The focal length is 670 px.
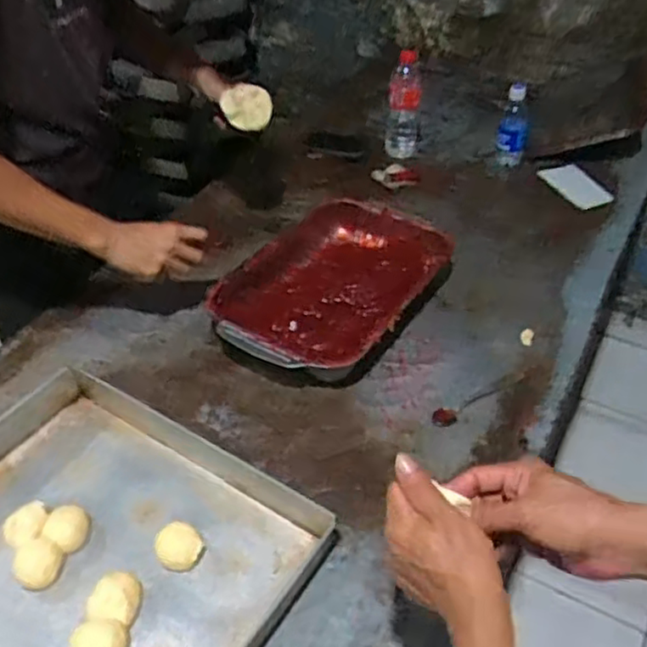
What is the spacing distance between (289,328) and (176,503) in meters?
0.316

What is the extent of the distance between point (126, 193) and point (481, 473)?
93.1 cm

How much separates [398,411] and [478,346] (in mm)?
183

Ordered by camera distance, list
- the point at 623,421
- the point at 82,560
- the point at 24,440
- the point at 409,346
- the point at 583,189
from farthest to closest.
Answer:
the point at 623,421 → the point at 583,189 → the point at 409,346 → the point at 24,440 → the point at 82,560

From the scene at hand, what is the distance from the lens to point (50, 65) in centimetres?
98.1

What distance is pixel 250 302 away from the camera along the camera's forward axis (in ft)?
3.550

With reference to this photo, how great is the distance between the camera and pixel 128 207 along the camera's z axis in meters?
1.329

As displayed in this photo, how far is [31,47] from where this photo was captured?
0.963 meters

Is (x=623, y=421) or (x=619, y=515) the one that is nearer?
(x=619, y=515)

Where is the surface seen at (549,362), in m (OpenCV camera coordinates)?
(0.347, 0.059, 1.028)

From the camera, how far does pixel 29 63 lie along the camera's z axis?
98.2 centimetres

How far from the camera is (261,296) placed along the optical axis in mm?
1078

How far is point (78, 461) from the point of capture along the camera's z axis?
857 mm

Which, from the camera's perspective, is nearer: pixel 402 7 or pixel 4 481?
pixel 4 481

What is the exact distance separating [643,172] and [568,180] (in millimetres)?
390

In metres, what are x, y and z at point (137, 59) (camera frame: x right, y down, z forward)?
(-0.391, -0.555, 1.411)

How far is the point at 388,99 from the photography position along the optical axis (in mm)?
1475

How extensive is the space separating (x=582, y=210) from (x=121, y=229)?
944mm

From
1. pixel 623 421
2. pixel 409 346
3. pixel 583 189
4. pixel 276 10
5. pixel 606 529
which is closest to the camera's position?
pixel 606 529

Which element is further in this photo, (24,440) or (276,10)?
(276,10)

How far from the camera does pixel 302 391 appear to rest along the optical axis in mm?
974

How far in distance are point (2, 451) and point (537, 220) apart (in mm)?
1089

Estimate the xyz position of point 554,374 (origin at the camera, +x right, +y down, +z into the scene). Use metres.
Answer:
(0.344, 0.077, 1.001)
